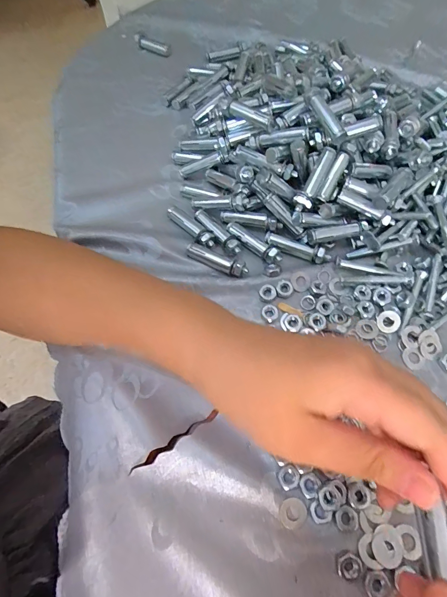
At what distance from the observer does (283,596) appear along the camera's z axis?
0.19m

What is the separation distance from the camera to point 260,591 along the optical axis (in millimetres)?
193

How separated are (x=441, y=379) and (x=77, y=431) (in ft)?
0.84

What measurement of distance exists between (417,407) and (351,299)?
142 mm

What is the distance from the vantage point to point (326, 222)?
281 millimetres

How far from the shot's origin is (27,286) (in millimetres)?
217

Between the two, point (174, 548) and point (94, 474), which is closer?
point (174, 548)

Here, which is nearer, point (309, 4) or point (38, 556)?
point (38, 556)

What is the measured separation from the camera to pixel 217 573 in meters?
0.20

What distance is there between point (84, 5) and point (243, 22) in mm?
1935

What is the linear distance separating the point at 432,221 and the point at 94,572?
13.01 inches

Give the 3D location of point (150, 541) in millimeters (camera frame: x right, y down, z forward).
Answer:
(-42, 141, 204)

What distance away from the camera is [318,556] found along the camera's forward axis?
200 mm

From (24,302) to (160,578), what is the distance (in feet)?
0.60

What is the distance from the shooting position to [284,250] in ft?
0.95

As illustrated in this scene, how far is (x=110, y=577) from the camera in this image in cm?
20.0

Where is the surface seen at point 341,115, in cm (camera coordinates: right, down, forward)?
(9.8, -15.2, 27.7)

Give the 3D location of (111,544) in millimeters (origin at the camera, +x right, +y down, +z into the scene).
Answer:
(-65, 144, 206)

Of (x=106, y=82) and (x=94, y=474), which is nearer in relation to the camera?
(x=94, y=474)

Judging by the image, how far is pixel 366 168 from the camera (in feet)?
0.93

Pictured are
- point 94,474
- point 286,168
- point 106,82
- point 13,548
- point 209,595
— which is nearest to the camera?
point 209,595

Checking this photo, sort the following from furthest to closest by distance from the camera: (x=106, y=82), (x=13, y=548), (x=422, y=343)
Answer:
(x=106, y=82), (x=13, y=548), (x=422, y=343)
